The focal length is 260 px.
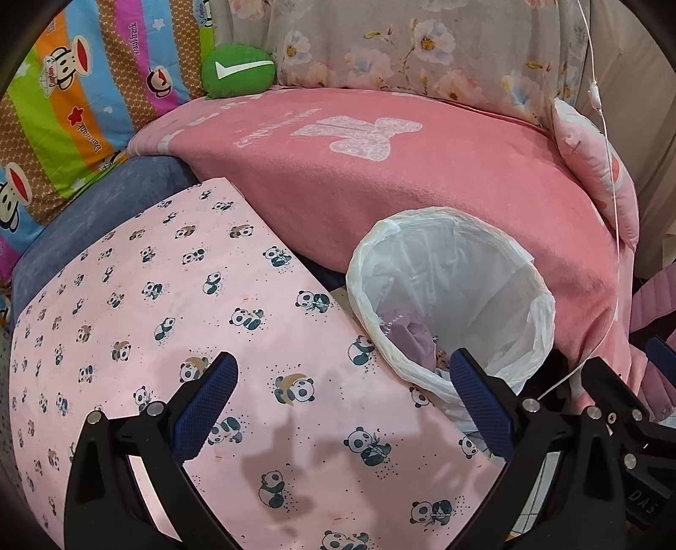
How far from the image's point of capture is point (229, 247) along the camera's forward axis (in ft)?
1.009

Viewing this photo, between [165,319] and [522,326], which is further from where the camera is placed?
[522,326]

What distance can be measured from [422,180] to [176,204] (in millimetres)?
416

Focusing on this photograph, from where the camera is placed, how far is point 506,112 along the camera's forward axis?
0.616 metres

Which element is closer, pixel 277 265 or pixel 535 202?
pixel 277 265

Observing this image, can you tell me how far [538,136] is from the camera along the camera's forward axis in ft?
1.845

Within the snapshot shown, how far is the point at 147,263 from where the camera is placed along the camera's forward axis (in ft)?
0.951

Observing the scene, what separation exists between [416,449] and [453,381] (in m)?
0.108

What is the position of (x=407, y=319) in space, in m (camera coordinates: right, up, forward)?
(0.088, -0.059, 0.352)

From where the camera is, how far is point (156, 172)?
54.2 centimetres

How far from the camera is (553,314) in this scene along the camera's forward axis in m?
0.216

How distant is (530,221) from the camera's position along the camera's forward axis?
295 mm

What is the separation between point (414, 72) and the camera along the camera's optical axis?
26.70 inches

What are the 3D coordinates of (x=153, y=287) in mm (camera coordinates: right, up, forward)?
(-241, -13, 264)

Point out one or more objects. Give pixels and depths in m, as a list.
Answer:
- panda-print table (168, 296): 0.256 m
- bin (545, 296): 0.236 m

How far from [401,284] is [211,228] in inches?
11.65

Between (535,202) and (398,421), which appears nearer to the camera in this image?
(398,421)

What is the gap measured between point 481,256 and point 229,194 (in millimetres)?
406
